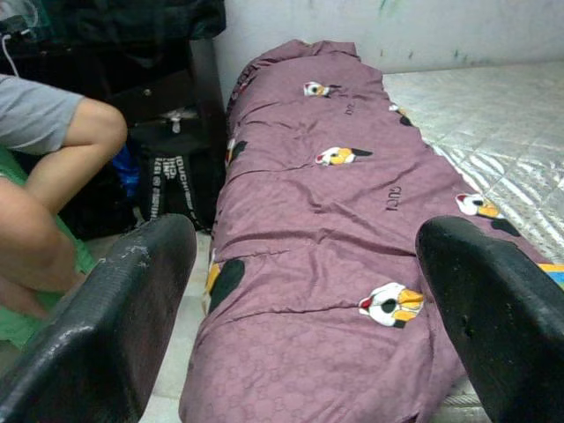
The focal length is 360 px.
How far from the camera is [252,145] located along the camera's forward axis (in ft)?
3.02

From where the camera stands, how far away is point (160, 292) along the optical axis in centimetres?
7.7

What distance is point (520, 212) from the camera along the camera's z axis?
0.65 metres

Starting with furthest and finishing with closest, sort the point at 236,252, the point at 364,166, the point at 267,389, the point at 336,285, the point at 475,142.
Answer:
the point at 475,142
the point at 364,166
the point at 236,252
the point at 336,285
the point at 267,389

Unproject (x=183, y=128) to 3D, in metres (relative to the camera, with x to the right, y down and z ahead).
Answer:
(-0.340, -0.270, 1.194)

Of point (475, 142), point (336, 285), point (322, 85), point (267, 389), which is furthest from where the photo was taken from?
point (322, 85)

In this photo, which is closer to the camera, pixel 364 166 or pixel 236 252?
pixel 236 252

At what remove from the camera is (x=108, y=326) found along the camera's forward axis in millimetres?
57

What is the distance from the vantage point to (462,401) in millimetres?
374

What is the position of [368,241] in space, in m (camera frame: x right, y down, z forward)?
(0.129, 0.049, 0.570)

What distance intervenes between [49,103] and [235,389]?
0.80 meters

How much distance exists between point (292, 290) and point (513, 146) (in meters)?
0.69

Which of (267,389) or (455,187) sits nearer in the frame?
(267,389)

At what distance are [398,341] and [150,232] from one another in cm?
37.9

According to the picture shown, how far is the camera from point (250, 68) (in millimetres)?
1347

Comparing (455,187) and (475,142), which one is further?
(475,142)

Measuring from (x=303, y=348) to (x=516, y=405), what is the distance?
37.5cm

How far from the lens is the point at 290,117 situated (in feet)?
3.39

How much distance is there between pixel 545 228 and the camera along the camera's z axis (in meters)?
0.61

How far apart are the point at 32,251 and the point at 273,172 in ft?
1.60

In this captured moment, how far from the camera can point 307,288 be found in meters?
0.50

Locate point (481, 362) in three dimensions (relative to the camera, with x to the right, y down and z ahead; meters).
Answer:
(0.040, 0.031, 0.074)
